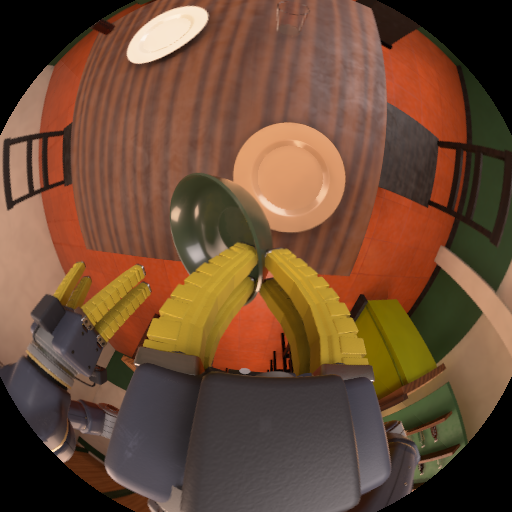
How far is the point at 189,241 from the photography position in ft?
0.725

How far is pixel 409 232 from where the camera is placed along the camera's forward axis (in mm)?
1150

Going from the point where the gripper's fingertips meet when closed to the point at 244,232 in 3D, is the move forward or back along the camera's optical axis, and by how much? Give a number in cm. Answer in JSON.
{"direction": "forward", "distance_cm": 4.6}

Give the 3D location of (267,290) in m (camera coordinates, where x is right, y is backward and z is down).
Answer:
(0.009, -0.137, 0.028)

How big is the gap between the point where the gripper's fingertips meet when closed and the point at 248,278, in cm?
1.2

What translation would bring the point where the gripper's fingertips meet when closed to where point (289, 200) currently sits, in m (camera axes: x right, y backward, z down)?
(0.076, -0.234, -0.142)

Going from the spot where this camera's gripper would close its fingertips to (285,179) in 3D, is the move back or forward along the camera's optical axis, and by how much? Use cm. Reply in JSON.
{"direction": "forward", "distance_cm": 21.0}

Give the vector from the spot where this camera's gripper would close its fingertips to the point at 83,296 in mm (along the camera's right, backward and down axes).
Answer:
(-269, -14, 51)

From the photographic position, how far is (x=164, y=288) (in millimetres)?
1571

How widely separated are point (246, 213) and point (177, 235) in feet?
0.443

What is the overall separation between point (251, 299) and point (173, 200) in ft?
0.459

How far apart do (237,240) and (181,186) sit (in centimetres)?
9.1

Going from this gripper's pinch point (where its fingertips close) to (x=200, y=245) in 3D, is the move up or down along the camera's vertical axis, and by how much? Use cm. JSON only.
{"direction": "up", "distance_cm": 2.6}

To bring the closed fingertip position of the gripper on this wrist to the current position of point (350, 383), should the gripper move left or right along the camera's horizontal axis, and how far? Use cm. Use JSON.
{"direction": "right", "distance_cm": 3.1}

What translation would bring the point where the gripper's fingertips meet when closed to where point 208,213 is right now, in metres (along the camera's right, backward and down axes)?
(-0.064, -0.062, -0.066)

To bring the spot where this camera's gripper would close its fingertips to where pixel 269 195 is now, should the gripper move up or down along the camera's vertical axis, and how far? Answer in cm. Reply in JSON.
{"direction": "up", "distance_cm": 15.1}

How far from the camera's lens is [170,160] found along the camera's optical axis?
0.338m

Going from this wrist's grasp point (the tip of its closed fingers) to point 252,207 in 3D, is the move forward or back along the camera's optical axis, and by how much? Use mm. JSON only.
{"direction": "back", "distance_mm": 19}

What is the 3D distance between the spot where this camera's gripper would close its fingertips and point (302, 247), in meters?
0.325

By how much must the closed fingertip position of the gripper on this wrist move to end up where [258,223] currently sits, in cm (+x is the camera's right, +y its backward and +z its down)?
(-0.1, 2.0, -3.6)
